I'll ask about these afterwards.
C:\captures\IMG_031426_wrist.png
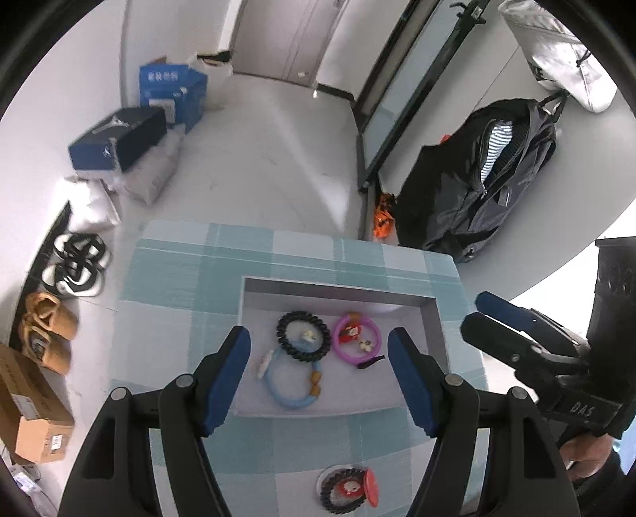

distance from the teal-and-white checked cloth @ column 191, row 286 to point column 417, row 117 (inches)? approx. 38.1 inches
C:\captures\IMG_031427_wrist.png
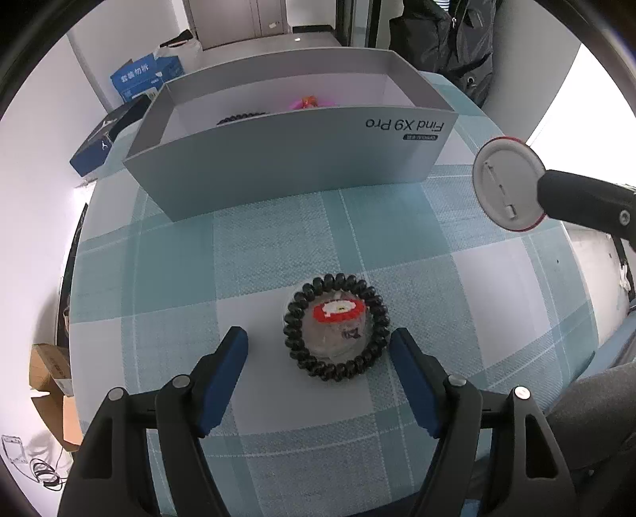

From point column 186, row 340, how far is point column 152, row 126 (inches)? approx. 5.4 inches
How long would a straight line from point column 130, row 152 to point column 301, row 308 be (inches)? approx. 4.9 inches
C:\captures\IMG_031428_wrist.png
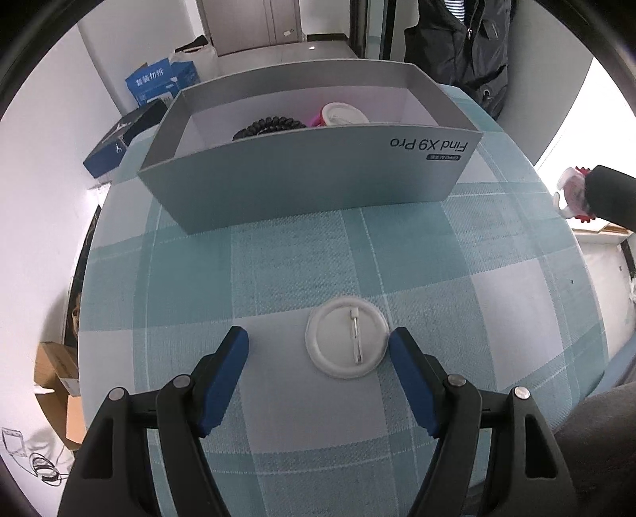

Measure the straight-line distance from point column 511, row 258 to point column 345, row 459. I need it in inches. approx. 6.4 inches
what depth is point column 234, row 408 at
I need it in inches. approx. 4.2 inches
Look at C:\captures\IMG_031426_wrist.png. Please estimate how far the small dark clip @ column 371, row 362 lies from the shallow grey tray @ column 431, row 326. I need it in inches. approx. 2.8 inches
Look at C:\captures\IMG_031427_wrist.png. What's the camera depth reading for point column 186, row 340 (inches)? approx. 4.6 inches
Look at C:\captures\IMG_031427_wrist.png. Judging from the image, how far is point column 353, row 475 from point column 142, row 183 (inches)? approx. 7.6 inches
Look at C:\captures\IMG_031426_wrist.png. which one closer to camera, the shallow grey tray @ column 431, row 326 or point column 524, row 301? the shallow grey tray @ column 431, row 326
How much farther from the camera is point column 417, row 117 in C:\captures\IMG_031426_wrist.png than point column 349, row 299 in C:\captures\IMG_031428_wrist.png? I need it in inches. 25.0 inches
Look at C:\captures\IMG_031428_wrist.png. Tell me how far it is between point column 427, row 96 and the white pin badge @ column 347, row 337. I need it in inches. approx. 6.8 inches
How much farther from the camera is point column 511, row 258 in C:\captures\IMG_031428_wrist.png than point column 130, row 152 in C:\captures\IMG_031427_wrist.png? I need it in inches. 1.7 inches
